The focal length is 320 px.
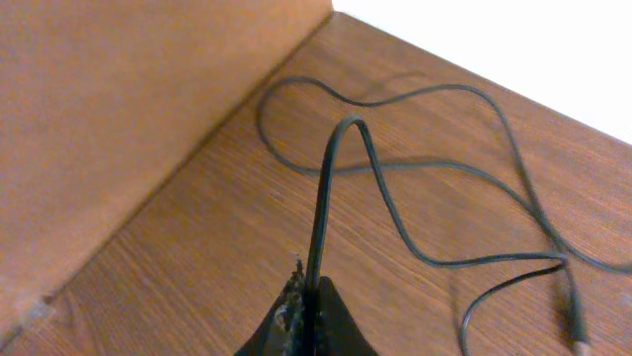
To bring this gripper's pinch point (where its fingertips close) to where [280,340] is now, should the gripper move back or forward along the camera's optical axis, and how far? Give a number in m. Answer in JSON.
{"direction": "back", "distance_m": 0.036}

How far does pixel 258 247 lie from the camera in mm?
271

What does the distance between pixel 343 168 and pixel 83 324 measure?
24.5 cm

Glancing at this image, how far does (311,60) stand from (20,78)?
10.59 inches

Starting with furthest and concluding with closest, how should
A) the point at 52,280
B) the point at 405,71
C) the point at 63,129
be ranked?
the point at 405,71
the point at 52,280
the point at 63,129

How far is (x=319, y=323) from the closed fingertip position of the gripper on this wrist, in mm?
27

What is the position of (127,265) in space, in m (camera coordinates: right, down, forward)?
(-0.156, 0.072, 0.262)

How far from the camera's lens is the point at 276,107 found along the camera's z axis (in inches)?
13.43

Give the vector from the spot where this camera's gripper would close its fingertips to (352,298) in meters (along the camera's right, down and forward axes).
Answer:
(0.029, 0.061, 0.158)

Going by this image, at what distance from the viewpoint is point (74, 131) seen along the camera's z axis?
8.14 inches

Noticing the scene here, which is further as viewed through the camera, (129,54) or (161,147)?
(161,147)

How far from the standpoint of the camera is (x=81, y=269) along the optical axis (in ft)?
0.852

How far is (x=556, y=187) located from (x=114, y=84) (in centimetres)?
38.3

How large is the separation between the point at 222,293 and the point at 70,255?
0.405 ft

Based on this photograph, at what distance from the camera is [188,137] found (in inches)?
11.86

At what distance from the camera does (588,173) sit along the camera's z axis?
1.017ft

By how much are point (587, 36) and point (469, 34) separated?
10.1 centimetres

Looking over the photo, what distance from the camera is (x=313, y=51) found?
0.382 m

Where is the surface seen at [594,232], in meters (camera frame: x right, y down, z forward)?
(0.247, 0.048, 0.282)

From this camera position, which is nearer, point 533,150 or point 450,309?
point 450,309

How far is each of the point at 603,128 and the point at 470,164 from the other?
15.6cm

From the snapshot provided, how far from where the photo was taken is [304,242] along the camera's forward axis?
274 millimetres

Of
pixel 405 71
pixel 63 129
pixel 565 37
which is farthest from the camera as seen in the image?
pixel 405 71

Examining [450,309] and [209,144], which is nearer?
[450,309]

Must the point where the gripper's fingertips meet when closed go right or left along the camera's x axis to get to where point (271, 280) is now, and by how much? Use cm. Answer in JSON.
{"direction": "left", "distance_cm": 3.6}

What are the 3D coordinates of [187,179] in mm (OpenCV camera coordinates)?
(-121, 1, 299)

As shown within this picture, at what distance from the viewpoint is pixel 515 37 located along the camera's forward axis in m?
0.317
